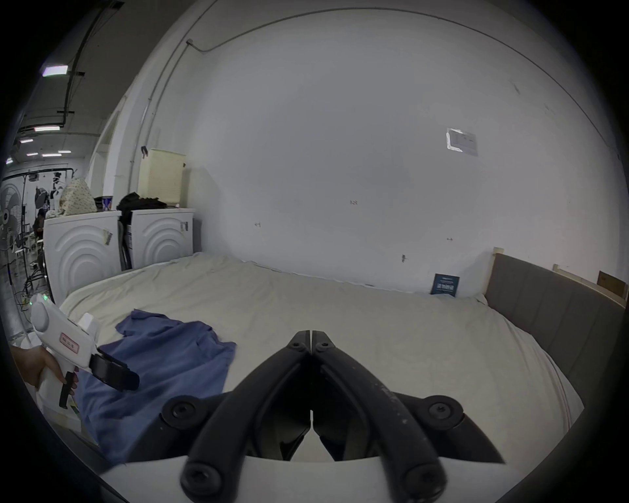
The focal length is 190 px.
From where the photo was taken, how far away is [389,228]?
3.315 feet

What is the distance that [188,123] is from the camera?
1372 mm

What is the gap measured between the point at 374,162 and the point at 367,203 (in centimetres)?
25.2

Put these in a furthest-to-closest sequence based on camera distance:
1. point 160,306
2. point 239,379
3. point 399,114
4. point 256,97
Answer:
point 256,97 → point 399,114 → point 160,306 → point 239,379

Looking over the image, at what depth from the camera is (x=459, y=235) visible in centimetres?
88.5

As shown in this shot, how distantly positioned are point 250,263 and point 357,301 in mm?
731

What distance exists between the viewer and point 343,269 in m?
1.122

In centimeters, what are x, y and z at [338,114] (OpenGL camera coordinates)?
(15.4, 87.9, -97.1)

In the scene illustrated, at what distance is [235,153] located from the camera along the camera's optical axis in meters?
1.236

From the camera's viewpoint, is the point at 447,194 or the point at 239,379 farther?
the point at 447,194

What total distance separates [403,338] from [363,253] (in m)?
0.621

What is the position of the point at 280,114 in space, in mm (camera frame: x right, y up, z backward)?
(-241, 978, -1077)

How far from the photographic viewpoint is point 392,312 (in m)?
0.697

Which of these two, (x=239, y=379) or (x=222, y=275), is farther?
(x=222, y=275)

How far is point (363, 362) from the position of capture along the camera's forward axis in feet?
1.355

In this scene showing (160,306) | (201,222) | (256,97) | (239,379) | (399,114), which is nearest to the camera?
(239,379)

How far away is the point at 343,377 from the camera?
0.205ft

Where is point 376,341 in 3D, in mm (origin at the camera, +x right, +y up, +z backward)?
(186, -270, -498)

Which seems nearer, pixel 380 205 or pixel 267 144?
pixel 380 205

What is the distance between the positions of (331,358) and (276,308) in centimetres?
60.5

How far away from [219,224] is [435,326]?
155.0 centimetres

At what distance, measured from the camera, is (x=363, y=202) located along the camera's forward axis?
3.379ft

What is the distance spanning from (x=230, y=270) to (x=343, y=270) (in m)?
0.665
